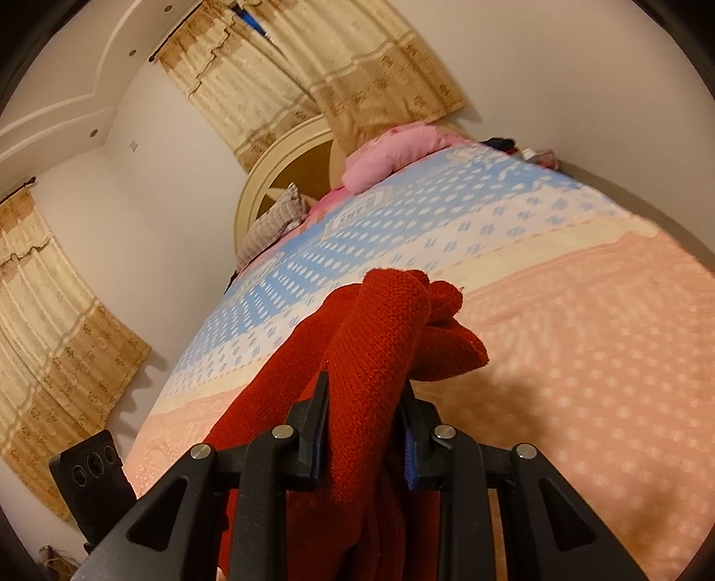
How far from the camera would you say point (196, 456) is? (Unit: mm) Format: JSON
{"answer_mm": 60}
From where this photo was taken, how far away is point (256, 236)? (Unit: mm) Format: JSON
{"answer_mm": 1754}
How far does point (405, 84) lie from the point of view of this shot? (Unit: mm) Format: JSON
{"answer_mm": 1291}
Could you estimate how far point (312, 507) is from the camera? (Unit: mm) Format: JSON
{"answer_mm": 73}
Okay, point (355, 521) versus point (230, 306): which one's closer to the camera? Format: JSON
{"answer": "point (355, 521)"}
